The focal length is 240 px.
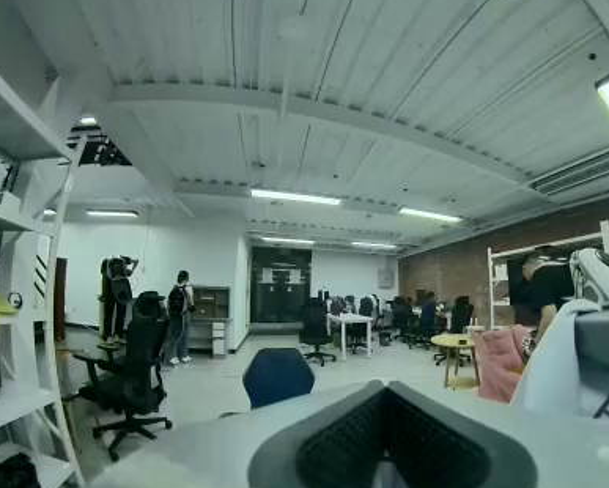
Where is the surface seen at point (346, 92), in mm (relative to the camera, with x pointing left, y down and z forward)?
(-300, -1332, 1878)

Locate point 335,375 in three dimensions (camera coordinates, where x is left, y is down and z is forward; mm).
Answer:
(-382, 1952, 3233)

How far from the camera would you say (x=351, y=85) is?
1801 millimetres

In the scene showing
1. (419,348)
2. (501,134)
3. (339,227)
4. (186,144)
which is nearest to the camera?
(501,134)

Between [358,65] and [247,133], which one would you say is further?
[247,133]

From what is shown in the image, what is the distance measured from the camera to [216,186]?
384.9 cm

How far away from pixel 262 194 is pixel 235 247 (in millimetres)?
2097

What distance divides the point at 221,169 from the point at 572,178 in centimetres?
474.3

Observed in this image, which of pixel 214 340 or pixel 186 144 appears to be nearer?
pixel 186 144

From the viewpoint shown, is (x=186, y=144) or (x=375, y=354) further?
(x=375, y=354)

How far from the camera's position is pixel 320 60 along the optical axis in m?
1.617

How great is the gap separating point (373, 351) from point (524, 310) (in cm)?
295.6

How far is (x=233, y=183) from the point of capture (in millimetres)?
3792

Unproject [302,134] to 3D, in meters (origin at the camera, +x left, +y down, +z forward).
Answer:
(0.057, -1.185, 2.525)

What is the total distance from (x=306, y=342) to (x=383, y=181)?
2.935 meters

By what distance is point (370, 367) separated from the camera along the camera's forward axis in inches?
135.51

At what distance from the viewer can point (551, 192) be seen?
201.6cm

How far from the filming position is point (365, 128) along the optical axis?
6.694 ft

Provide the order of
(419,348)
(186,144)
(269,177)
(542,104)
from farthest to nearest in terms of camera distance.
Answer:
(419,348) → (269,177) → (186,144) → (542,104)

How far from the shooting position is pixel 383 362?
3.591 metres

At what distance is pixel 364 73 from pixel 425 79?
503 mm

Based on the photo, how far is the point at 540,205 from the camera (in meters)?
2.579

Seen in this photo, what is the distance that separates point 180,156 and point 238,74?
166.8cm
